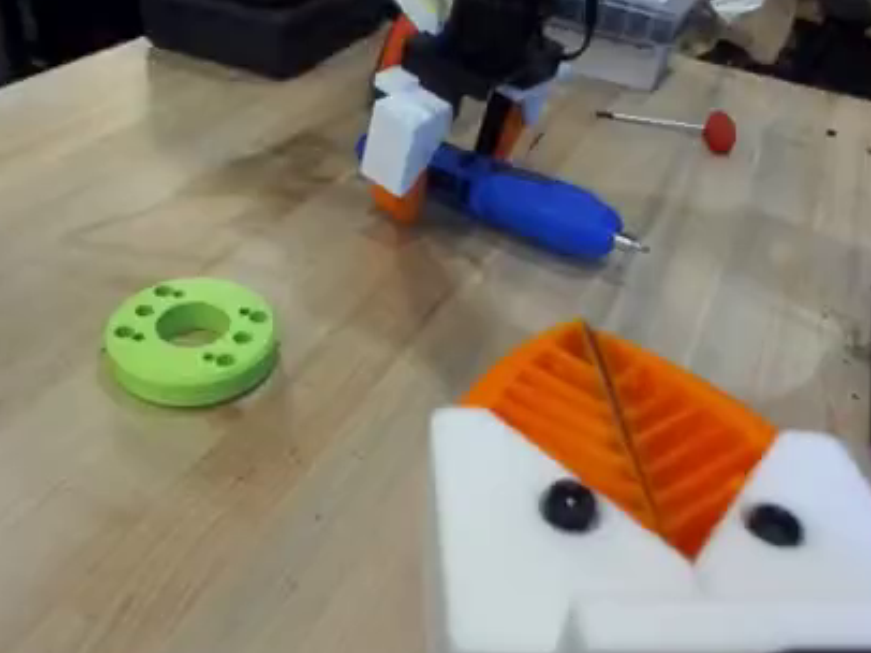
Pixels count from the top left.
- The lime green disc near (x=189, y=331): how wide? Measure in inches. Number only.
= 3.3
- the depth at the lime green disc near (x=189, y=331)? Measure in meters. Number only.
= 0.434
